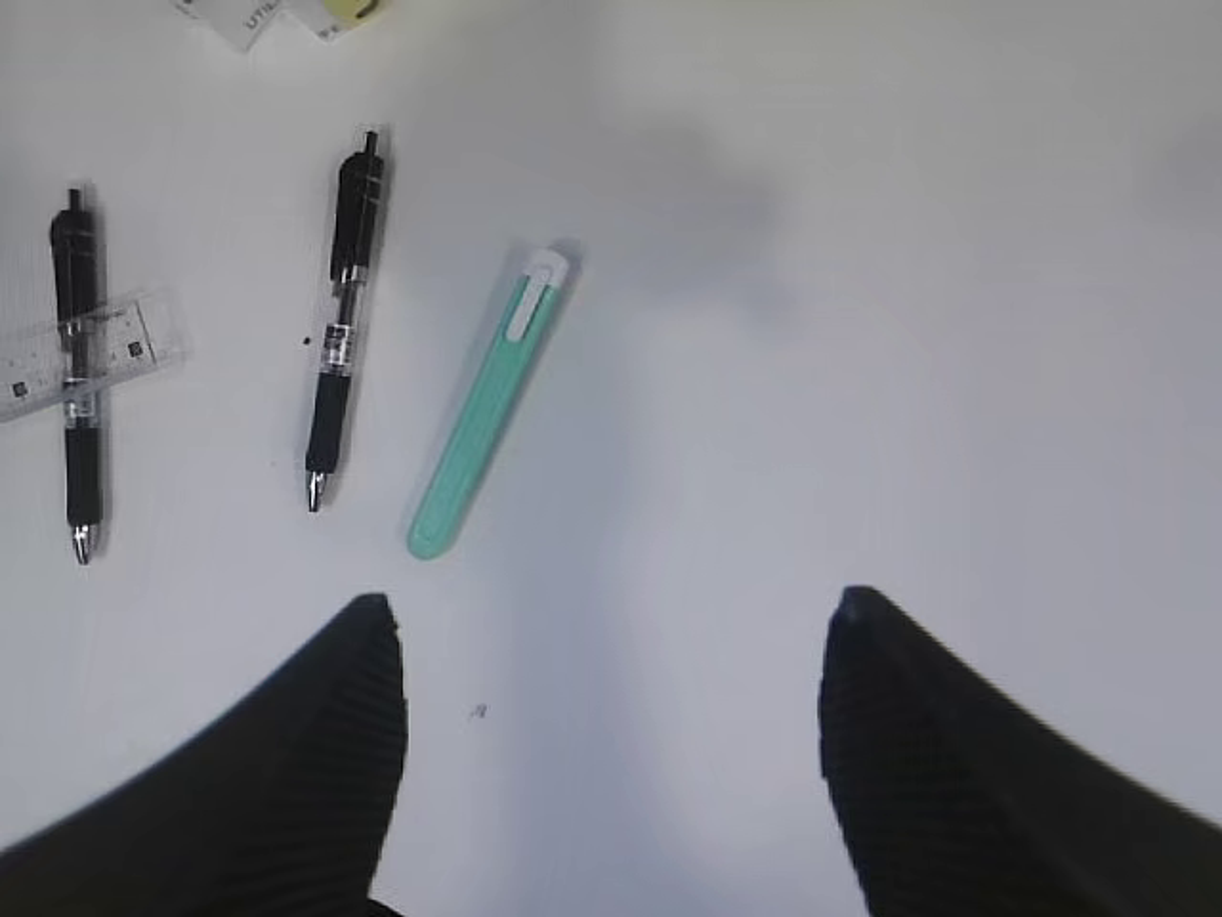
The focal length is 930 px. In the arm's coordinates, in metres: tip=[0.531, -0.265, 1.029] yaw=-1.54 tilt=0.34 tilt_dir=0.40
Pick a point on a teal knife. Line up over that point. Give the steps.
Teal knife: pixel (487, 409)
Where the gripper would land: (671, 421)
Gap right in the picture ≈ -0.069 m
Gap up in the picture ≈ 0.005 m
Picture right, in the arm's axes = (cos(yaw), sin(yaw)) = (cos(-1.54), sin(-1.54)) = (0.031, -1.000)
Picture up, in the arm's axes = (-sin(yaw), cos(yaw)) = (1.000, 0.031)
Move = gap right × picture right + gap up × picture up = -0.069 × (0.031, -1.000) + 0.005 × (1.000, 0.031) = (0.003, 0.069) m
Goal = tip + move = (0.531, -0.265) + (0.003, 0.069) = (0.534, -0.196) m
Distance to move = √(0.003² + 0.069²) = 0.069 m
Lined up to begin with (within 0.02 m)? 0.069 ≥ 0.02, so no
